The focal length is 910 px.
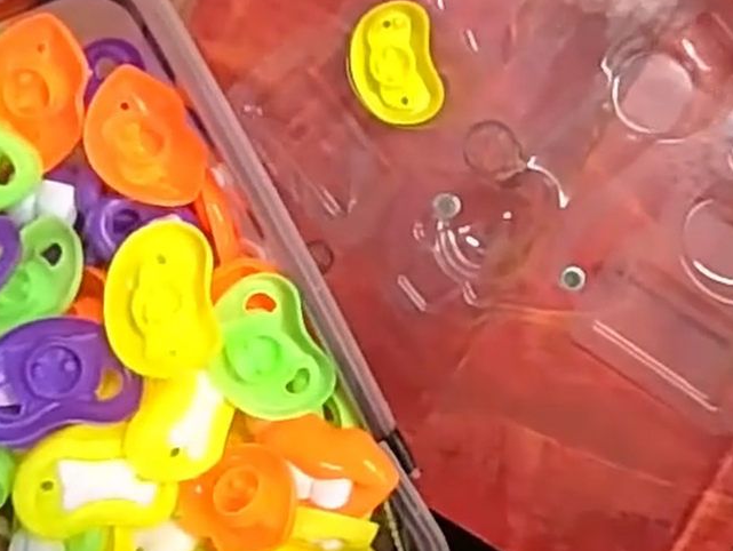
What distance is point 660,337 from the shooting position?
1.190 ft

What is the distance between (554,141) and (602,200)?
0.031 meters

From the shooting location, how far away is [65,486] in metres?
0.257

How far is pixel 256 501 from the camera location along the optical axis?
10.45 inches

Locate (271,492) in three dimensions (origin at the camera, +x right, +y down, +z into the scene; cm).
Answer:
(-2.7, 6.3, 26.5)

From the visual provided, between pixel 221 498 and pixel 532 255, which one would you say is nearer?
pixel 221 498

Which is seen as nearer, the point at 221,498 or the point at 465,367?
the point at 221,498

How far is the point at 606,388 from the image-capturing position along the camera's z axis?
36.5cm

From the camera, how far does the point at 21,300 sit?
0.878ft

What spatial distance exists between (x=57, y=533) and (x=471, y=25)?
24.0 cm

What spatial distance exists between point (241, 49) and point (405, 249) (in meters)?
0.103

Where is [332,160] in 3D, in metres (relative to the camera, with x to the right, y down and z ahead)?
(-0.014, -0.046, 0.365)

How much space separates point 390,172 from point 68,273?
0.142 metres

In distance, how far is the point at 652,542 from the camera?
1.198 ft

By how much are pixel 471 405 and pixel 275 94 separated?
147 mm

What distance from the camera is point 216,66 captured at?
0.355m

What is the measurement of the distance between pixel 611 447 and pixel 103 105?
0.233 m

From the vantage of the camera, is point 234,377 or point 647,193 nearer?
point 234,377

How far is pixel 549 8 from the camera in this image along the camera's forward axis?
362 millimetres

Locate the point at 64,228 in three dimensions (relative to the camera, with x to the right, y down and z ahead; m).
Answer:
(-0.090, -0.014, 0.274)

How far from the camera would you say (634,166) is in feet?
1.175
